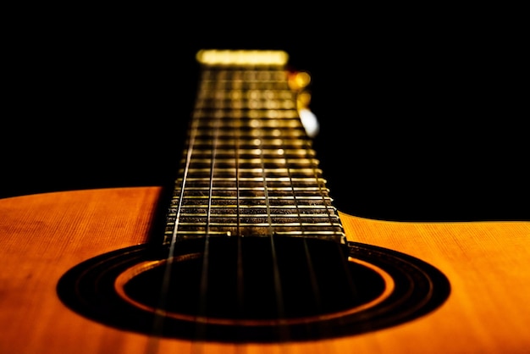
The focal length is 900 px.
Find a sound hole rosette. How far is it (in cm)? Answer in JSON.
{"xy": [149, 318], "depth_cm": 30.5}
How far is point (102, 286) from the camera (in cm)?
33.1
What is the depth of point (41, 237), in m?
0.377
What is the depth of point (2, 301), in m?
0.316
